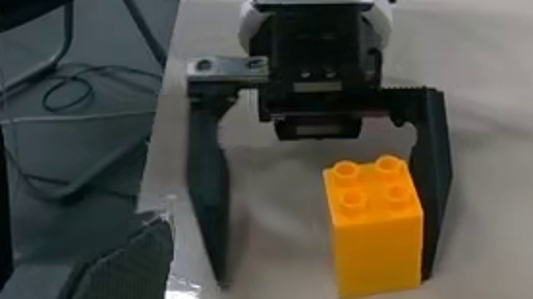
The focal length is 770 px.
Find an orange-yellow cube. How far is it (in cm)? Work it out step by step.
Position in the image: (371, 199)
Endpoints: (369, 164), (384, 292)
Span in pixels = √((384 - 369)² + (292 - 164)²) = 129 px
True span ≈ 4.5 cm
Depth = focal length · true span / span in pixels = 770 · 4.5 / 129 = 26.9 cm
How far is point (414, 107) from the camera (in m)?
0.299
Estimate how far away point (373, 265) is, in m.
0.257
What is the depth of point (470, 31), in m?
0.409
